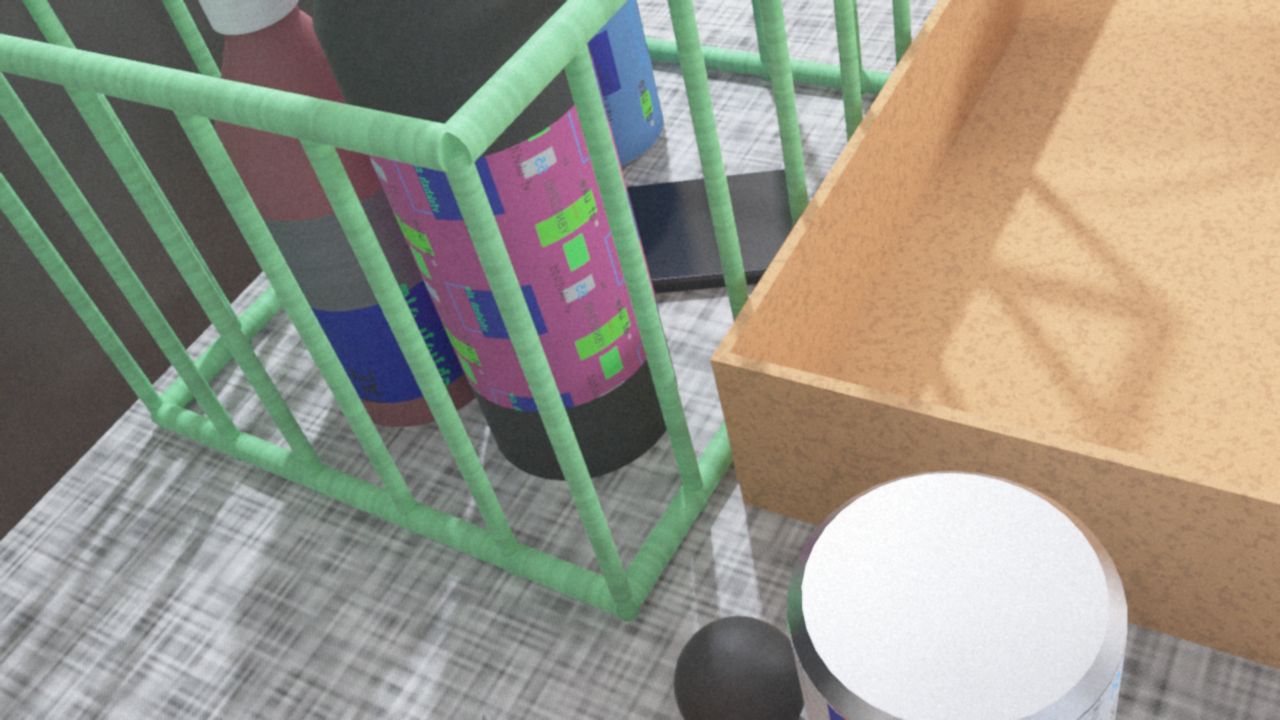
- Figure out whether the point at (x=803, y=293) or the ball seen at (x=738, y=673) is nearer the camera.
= ball seen at (x=738, y=673)
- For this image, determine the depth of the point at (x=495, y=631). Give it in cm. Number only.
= 42.4
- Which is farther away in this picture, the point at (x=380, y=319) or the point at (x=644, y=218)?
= point at (x=644, y=218)
